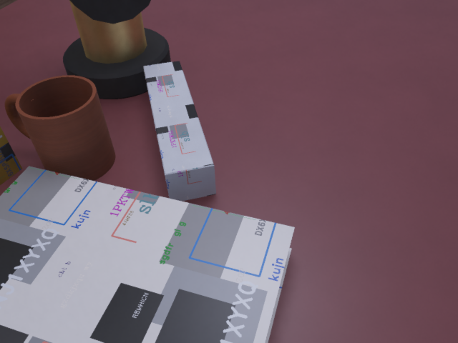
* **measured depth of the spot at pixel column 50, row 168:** 379 mm
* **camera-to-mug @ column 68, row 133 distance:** 350 mm
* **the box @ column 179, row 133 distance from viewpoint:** 382 mm
